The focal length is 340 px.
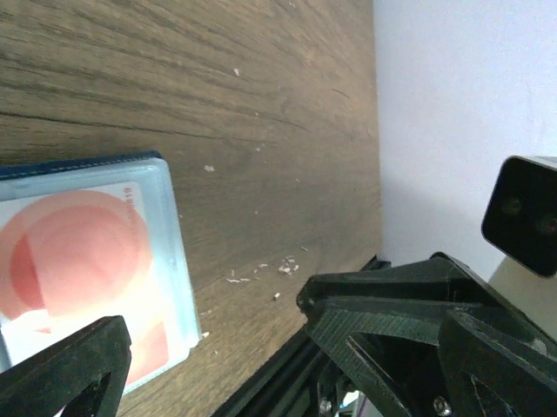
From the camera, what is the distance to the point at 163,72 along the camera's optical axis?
18.4 cm

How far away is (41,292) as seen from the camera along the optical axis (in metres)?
0.114

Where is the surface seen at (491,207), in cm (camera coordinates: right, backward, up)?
(9.8, -15.8, 0.2)

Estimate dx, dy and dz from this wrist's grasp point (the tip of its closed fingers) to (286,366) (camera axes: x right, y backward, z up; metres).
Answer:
(0.004, -0.211, -0.105)

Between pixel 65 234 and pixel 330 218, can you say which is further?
pixel 330 218

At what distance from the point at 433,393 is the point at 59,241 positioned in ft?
0.498

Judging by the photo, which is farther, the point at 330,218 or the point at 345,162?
the point at 345,162

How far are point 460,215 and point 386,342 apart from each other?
551mm

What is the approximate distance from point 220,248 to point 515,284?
0.544ft

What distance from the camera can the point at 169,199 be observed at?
0.516 ft

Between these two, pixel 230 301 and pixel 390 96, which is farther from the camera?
pixel 390 96

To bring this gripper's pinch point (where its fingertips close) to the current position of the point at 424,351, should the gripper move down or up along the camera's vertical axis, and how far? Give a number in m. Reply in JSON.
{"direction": "down", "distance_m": 0.025}

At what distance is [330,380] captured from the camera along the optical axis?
0.366 m

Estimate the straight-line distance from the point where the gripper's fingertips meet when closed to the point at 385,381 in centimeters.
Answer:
6.3

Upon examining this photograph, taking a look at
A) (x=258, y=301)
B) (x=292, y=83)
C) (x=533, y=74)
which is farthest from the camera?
(x=533, y=74)

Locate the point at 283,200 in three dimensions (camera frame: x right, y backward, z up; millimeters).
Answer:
(1, -303, 10)

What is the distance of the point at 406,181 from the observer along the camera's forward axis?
0.658 meters

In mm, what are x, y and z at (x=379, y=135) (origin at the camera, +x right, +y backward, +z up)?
(178, -624, 139)

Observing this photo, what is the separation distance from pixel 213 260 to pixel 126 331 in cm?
12.6

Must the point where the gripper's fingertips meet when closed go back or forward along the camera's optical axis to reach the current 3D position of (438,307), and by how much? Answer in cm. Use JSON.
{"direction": "forward", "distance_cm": 3.2}

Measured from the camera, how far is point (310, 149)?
354 millimetres

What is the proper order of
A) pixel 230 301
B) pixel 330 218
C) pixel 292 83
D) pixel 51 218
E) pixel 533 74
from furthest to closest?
pixel 533 74, pixel 330 218, pixel 292 83, pixel 230 301, pixel 51 218

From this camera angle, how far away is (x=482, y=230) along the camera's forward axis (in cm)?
16.3

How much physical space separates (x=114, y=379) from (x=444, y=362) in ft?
0.285

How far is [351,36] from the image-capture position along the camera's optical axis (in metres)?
0.482

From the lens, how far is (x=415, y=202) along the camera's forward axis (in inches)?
25.80

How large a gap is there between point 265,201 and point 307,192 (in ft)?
0.275
